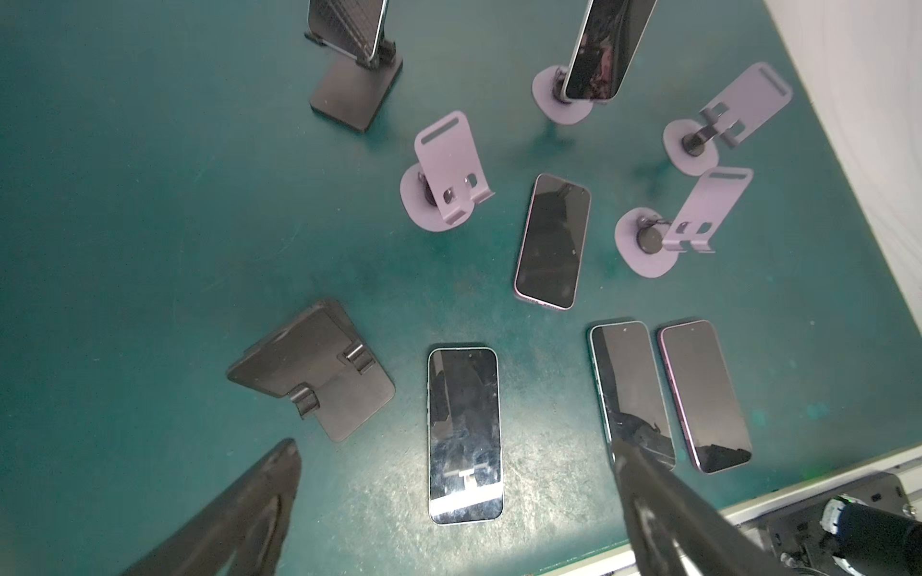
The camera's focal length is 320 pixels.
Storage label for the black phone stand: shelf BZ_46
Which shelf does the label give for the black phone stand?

Shelf BZ_46

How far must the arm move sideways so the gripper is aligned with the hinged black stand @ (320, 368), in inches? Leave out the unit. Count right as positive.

-4.1

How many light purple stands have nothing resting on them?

Three

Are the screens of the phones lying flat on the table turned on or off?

They look off

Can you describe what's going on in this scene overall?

Several smartphones and phone stands are spread out on a dark green tabletop, seen from above. Some of the phones lie flat while others rest on stands, and the stands are either black or light purple. Two dark gripper fingers reach in from the bottom edge, and a power strip is partly visible in the lower right corner.

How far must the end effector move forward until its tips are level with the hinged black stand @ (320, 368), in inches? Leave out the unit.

5.4

